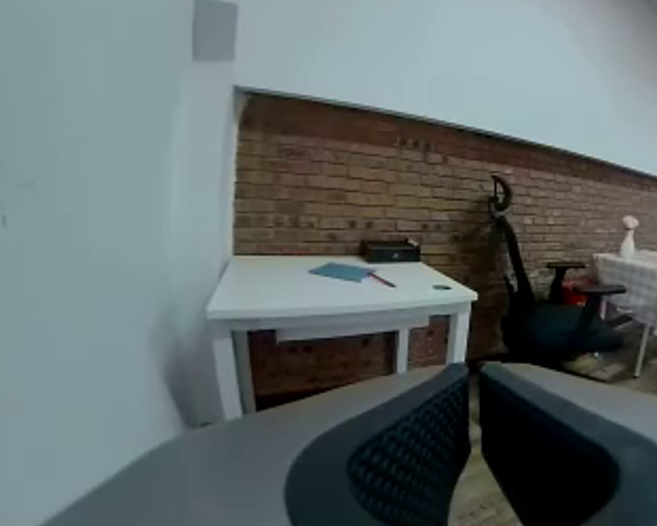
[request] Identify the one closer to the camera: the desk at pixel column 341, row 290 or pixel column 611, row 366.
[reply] The desk at pixel column 341, row 290.
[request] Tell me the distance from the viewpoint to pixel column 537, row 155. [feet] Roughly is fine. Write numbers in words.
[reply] Five feet.
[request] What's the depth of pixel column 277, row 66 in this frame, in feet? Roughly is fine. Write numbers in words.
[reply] Four feet.
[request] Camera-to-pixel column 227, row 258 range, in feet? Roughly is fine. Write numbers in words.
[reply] Four feet.
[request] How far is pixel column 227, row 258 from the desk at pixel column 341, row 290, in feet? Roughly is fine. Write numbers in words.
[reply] Two feet.
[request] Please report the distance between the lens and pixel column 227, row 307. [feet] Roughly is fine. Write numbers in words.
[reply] Three feet.
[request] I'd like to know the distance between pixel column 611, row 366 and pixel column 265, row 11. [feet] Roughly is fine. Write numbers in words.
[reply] Nine feet.
